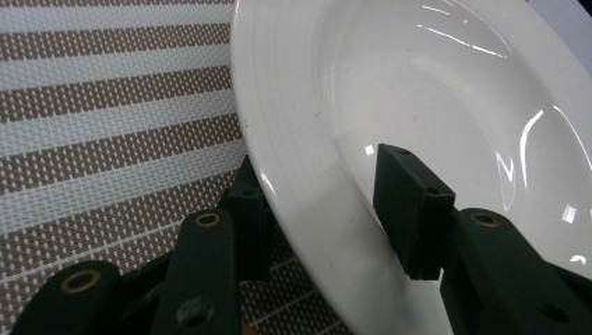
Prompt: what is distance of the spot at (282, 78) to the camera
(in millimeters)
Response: I'd say 97 mm.

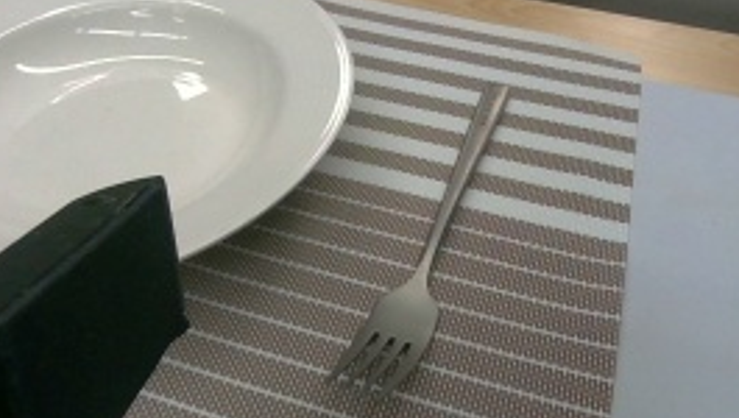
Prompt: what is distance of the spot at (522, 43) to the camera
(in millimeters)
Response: I'd say 341 mm.

